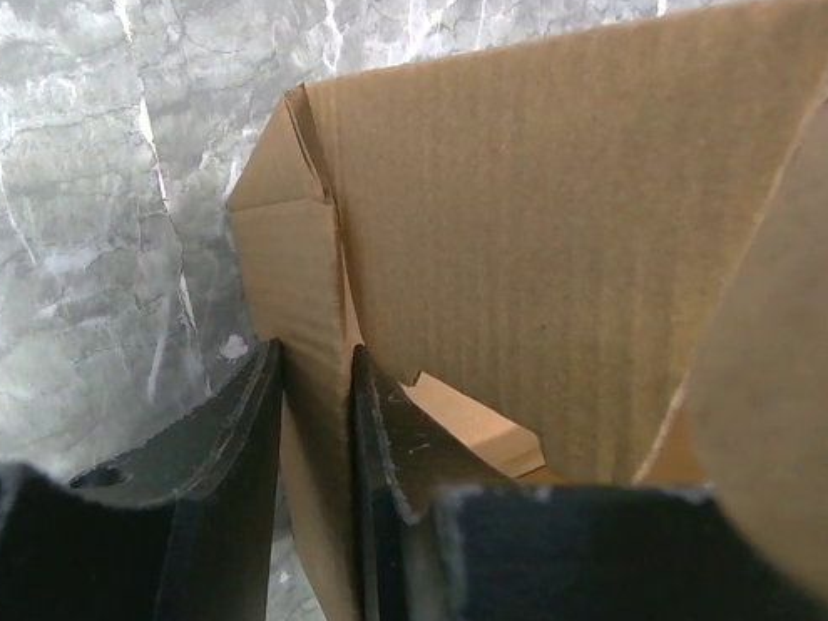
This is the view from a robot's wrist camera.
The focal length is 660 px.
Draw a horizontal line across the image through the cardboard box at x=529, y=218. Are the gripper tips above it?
no
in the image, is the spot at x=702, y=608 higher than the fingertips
no
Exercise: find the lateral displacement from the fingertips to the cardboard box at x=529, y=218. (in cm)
3.4 centimeters to the right
